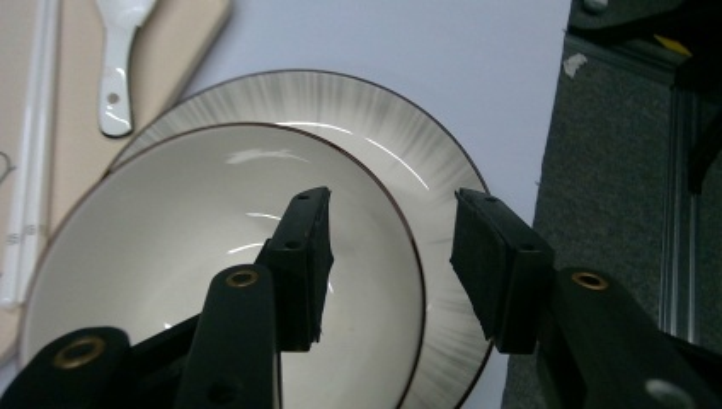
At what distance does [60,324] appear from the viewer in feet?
0.376

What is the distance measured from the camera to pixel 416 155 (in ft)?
0.627

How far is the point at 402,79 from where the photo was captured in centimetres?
23.1

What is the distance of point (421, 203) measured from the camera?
0.190 meters

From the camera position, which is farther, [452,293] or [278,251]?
[452,293]

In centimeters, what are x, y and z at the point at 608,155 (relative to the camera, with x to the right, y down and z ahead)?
(65.0, -12.7, 96.1)

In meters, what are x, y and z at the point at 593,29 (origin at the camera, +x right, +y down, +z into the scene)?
(0.685, -0.512, 1.077)

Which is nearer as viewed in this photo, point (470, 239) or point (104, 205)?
point (470, 239)

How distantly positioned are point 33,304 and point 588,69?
4.183 feet

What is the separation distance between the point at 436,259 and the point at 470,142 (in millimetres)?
77

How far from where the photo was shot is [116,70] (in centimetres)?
21.2

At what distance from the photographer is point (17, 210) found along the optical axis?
0.606 feet

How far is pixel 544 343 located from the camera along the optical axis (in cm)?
7.1

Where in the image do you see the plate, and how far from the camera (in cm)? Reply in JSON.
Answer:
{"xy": [426, 161], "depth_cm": 18.8}

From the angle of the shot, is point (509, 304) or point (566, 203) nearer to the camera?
point (509, 304)

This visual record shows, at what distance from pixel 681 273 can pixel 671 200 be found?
0.188 m

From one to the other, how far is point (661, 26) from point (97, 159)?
1.364m

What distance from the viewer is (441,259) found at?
0.183 meters
